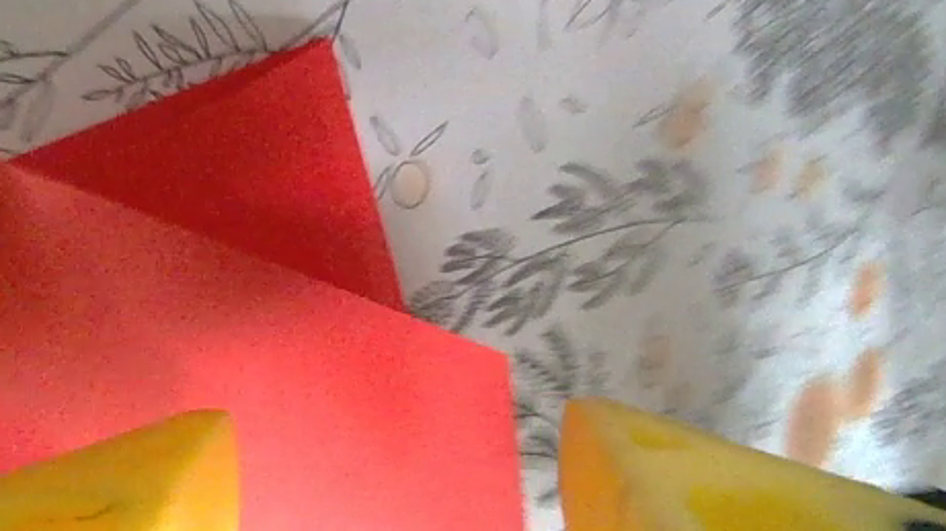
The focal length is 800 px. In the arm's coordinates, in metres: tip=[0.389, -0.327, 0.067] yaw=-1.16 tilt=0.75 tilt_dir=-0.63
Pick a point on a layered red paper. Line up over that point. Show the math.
Layered red paper: at (132, 335)
Going straight down, the gripper lands at: (219, 344)
Offset right in the picture: about -0.015 m
Offset up in the picture: about 0.004 m
Picture right, in the arm's axes = (cos(yaw), sin(yaw)) = (cos(-1.16), sin(-1.16)) = (0.399, -0.917)
Picture up, in the arm's axes = (-sin(yaw), cos(yaw)) = (0.917, 0.399)
Move = offset right * picture right + offset up * picture up = -0.015 * (0.399, -0.917) + 0.004 * (0.917, 0.399) = (-0.002, 0.015) m
New position = tip + move = (0.389, -0.327) + (-0.002, 0.015) = (0.387, -0.312) m
Length of the move = sqrt((-0.002)^2 + 0.015^2) = 0.015 m
Already lined up (within 0.02 m)? 0.015 < 0.02, so yes
